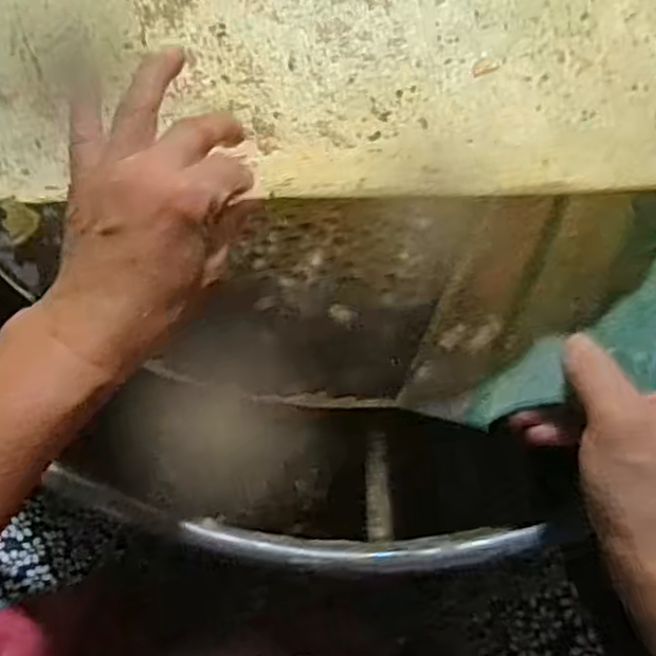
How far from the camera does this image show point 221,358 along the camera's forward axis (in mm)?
452

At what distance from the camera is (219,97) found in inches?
18.68

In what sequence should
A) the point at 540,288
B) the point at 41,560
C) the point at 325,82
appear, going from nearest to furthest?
the point at 540,288 < the point at 325,82 < the point at 41,560

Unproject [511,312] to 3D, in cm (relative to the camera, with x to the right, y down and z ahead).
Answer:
(10.2, -1.3, 43.2)

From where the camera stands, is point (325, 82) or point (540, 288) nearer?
point (540, 288)

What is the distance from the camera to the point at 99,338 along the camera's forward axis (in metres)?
0.302

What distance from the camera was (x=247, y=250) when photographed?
461mm

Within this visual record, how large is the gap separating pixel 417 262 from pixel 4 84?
309mm

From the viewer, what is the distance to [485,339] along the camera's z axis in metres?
0.429

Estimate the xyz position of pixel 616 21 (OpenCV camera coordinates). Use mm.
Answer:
(196, -214, 499)

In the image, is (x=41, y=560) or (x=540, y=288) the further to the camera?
(x=41, y=560)

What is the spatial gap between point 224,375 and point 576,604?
0.286m

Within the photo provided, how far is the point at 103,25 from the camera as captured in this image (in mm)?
484

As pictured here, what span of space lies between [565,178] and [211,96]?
230 mm

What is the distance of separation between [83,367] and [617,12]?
0.431 m

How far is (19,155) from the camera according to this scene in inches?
18.23

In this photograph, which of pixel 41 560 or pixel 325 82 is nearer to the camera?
pixel 325 82

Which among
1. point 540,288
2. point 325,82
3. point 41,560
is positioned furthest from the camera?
point 41,560

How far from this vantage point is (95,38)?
482 mm

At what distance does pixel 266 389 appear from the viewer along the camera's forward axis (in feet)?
1.471

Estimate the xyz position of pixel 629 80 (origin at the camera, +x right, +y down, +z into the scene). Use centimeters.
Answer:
(19.5, -16.6, 48.5)

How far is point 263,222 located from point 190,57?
0.134 metres

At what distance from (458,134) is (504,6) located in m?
0.112
